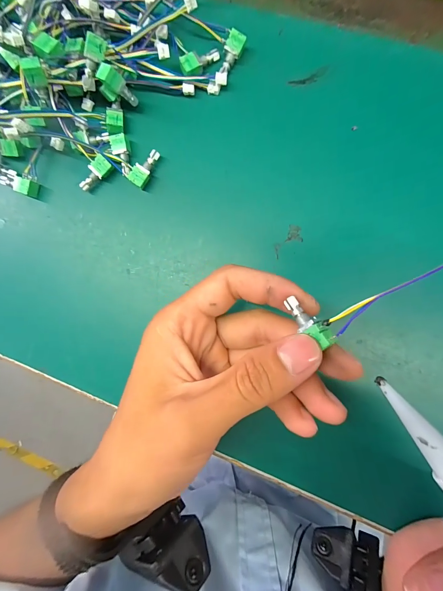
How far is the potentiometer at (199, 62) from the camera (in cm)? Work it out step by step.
Edges: (179, 63), (220, 58)
Actual size ≈ 2.9 cm
Size in pixels = √((220 − 179)² + (63 − 58)²) = 41 px
Focal length ≈ 280 px
Depth = focal length × actual size ÷ size in pixels = 280 × 2.9 ÷ 41 = 19.8 cm
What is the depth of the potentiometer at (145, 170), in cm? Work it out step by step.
Edges: (154, 149), (133, 184)
Actual size ≈ 2.9 cm
Size in pixels = √((154 − 133)² + (184 − 149)²) = 41 px
Depth = focal length × actual size ÷ size in pixels = 280 × 2.9 ÷ 41 = 19.8 cm
